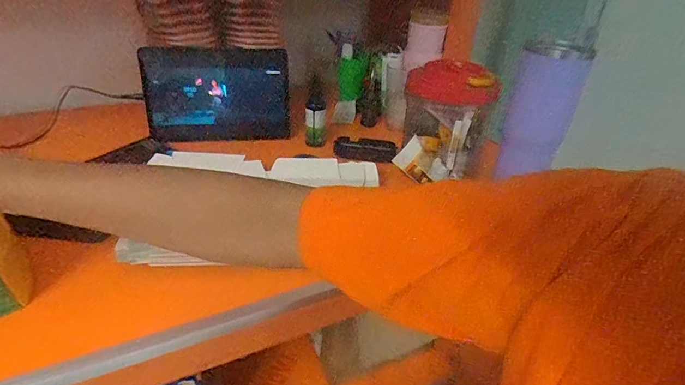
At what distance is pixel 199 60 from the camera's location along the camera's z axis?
68.6 cm

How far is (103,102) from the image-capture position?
0.72 meters

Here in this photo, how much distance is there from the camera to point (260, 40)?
70.0cm

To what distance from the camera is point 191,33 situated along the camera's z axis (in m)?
0.67

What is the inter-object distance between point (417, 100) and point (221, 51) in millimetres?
351

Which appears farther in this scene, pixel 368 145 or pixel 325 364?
pixel 325 364

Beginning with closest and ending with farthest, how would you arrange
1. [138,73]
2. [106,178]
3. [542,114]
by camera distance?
[106,178] < [542,114] < [138,73]

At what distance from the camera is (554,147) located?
59.8 centimetres

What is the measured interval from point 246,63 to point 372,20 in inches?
10.03

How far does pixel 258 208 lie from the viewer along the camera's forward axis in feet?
1.11

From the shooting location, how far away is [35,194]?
32.0 cm

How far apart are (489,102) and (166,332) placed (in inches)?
19.41

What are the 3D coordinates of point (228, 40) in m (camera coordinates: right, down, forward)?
(-0.196, -0.263, 0.684)

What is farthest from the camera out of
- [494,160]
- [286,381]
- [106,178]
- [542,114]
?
[286,381]

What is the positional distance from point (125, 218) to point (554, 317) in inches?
12.87

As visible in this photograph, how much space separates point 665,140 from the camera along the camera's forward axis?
0.58 meters

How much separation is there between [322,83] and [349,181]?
0.38m

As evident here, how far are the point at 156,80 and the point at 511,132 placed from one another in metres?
0.60

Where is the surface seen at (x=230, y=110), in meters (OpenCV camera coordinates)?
(-0.206, -0.152, 0.734)

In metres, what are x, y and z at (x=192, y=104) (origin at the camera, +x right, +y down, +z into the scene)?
(-0.274, -0.160, 0.722)

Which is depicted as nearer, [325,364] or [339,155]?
[339,155]

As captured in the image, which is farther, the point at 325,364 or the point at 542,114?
the point at 325,364

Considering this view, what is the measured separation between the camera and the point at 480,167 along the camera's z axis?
2.066 ft
